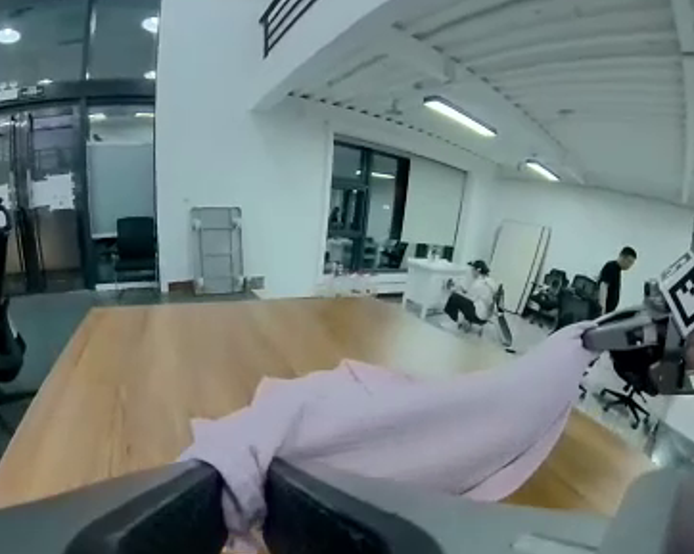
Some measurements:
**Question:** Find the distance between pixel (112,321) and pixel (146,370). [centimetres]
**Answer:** 29.5

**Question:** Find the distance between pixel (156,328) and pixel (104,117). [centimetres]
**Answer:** 380.2

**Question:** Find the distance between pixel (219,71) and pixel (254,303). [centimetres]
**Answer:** 358.0

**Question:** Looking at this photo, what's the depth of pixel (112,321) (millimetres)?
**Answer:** 567

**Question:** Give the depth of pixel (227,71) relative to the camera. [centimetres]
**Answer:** 306.5

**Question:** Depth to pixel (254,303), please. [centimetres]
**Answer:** 88.3

